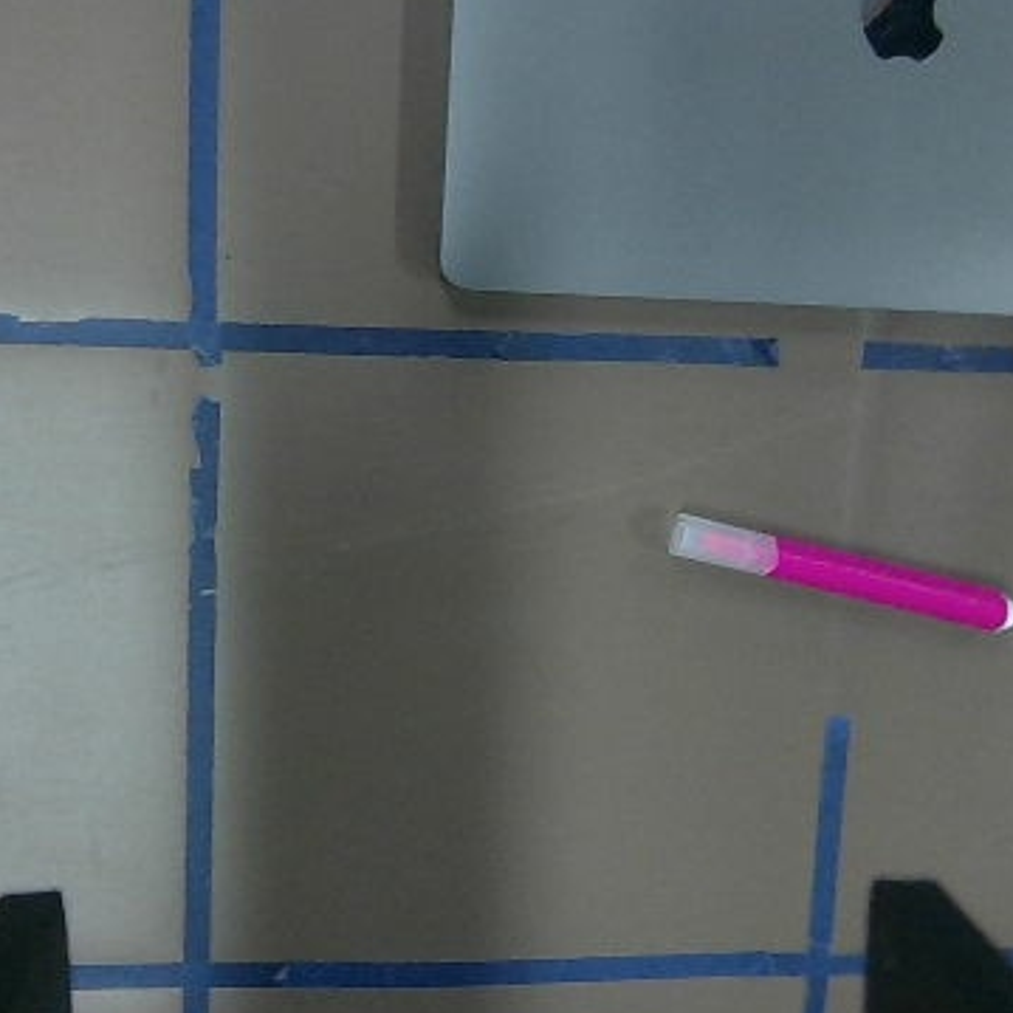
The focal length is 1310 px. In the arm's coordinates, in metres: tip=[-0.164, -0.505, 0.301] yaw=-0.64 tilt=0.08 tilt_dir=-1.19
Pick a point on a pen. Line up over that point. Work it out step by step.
Pen: pixel (839, 571)
Spot straight below the gripper: (336, 482)
Error right in the picture ≈ 0.180 m
Error up in the picture ≈ -0.034 m
Picture right, in the arm's axes = (cos(yaw), sin(yaw)) = (cos(-0.64), sin(-0.64)) = (0.802, -0.597)
Picture up, in the arm's axes = (-sin(yaw), cos(yaw)) = (0.597, 0.802)
Move = error right × picture right + error up × picture up = 0.180 × (0.802, -0.597) + (-0.034) × (0.597, 0.802) = (0.124, -0.135) m
New position = tip + move = (-0.164, -0.505) + (0.124, -0.135) = (-0.040, -0.640) m
Distance to move = √(0.124² + (-0.135)²) = 0.183 m
Lined up before the move (within 0.02 m)? 0.183 ≥ 0.02, so no
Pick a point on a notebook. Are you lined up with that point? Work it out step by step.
Notebook: pixel (862, 35)
Spot straight below the gripper: (336, 482)
Error right in the picture ≈ 0.182 m
Error up in the picture ≈ 0.152 m
Picture right, in the arm's axes = (cos(yaw), sin(yaw)) = (cos(-0.64), sin(-0.64)) = (0.802, -0.597)
Picture up, in the arm's axes = (-sin(yaw), cos(yaw)) = (0.597, 0.802)
Move = error right × picture right + error up × picture up = 0.182 × (0.802, -0.597) + 0.152 × (0.597, 0.802) = (0.237, 0.013) m
New position = tip + move = (-0.164, -0.505) + (0.237, 0.013) = (0.073, -0.492) m
Distance to move = √(0.237² + 0.013²) = 0.237 m
Lined up (within 0.02 m)? 0.237 ≥ 0.02, so no
